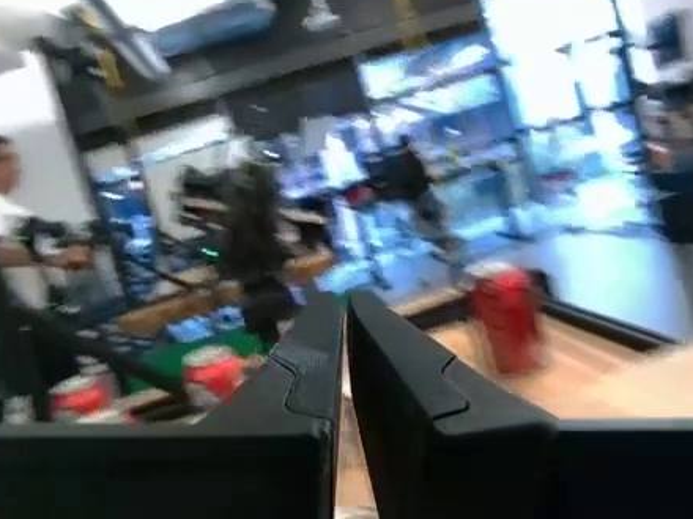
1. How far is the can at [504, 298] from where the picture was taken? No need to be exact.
54 centimetres from the camera.
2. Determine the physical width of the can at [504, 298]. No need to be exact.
Looks like 6 centimetres.
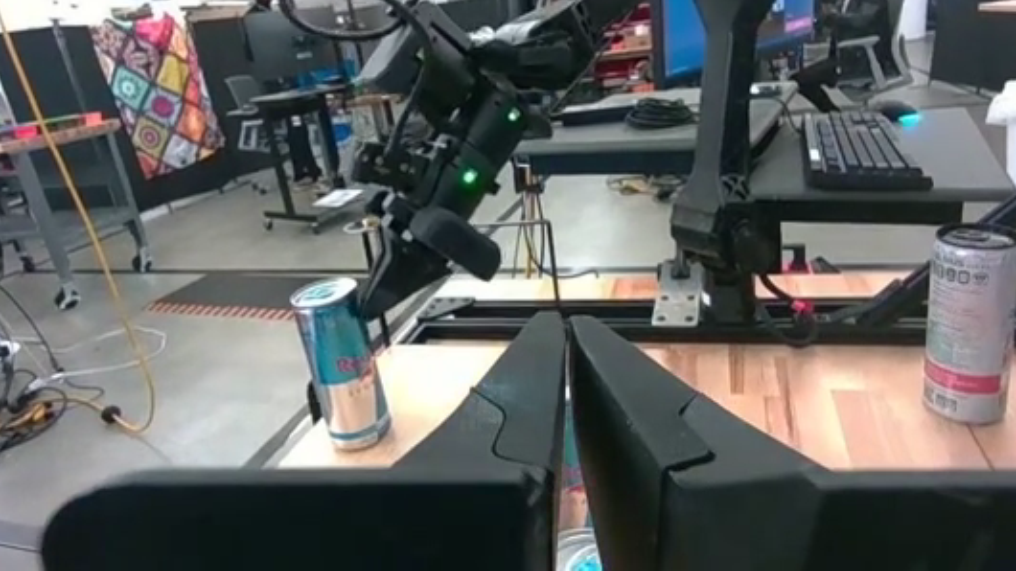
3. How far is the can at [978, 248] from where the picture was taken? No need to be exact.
46 centimetres from the camera.
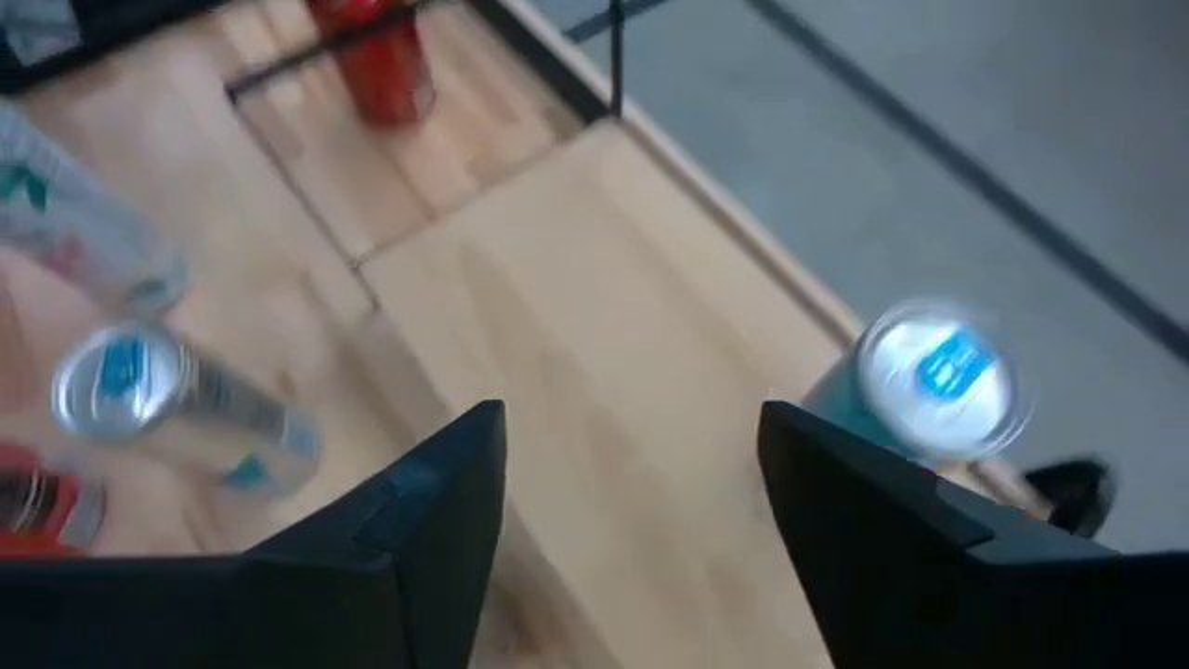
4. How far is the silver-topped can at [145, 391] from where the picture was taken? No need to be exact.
24 centimetres from the camera.
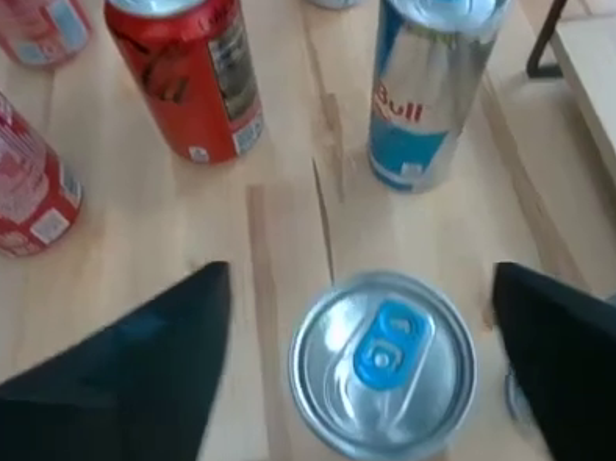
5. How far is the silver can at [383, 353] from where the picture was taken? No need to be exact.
14 centimetres from the camera.
